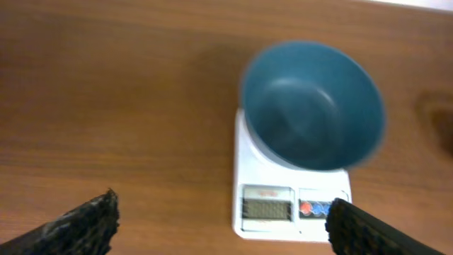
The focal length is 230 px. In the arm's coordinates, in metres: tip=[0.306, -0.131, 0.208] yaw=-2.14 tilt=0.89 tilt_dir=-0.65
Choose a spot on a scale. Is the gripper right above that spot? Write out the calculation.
Scale: pixel (284, 193)
Where the gripper would land: (208, 225)
Gap right in the picture ≈ 0.095 m
Gap up in the picture ≈ 0.038 m
Picture right, in the arm's axes = (cos(yaw), sin(yaw)) = (cos(-2.14), sin(-2.14)) = (-0.539, -0.842)
Picture up, in the arm's axes = (-sin(yaw), cos(yaw)) = (0.842, -0.539)
Move = gap right × picture right + gap up × picture up = 0.095 × (-0.539, -0.842) + 0.038 × (0.842, -0.539) = (-0.019, -0.100) m
Goal = tip + move = (0.306, -0.131) + (-0.019, -0.100) = (0.287, -0.231) m
Distance to move = √((-0.019)² + (-0.100)²) = 0.102 m
Lined up (within 0.02 m)? 0.102 ≥ 0.02, so no
